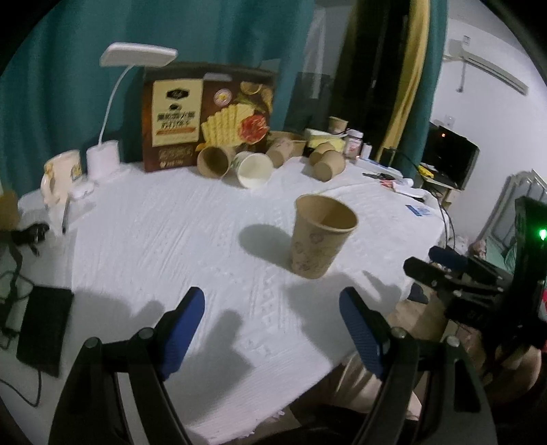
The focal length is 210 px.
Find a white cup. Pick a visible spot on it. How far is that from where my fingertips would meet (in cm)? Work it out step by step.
Where the fingertips would meet: pixel (270, 288), depth ~ 13.1 cm
White cup: pixel (253, 169), depth ~ 40.5 cm
Forward = object depth - fingertip depth = 40.5 - 13.1 = 27.4 cm
Right of the fingertips ~ -3.5 cm
Down from the fingertips ~ -16.3 cm
Distance = sqrt(forward**2 + right**2 + down**2) = sqrt(27.4**2 + (-3.5)**2 + (-16.3)**2) = 32.1 cm
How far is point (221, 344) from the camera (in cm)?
17.0
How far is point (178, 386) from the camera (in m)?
0.129
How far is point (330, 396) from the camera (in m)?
0.328
